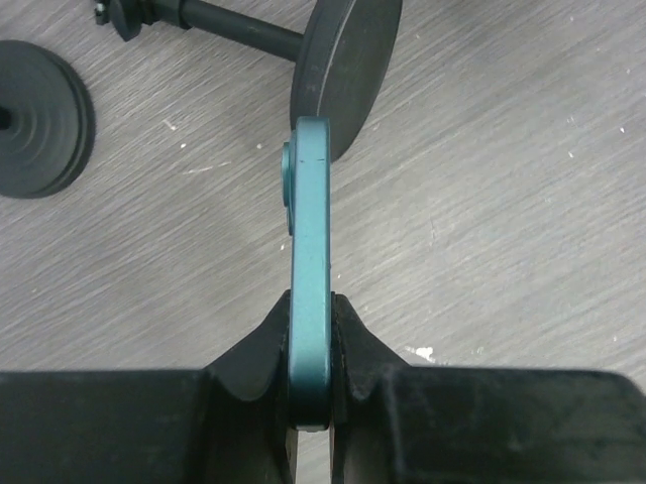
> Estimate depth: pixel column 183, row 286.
0.328 meters
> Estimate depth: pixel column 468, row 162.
0.296 meters
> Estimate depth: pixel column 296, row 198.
0.090 meters
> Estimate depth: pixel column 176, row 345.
0.335 meters
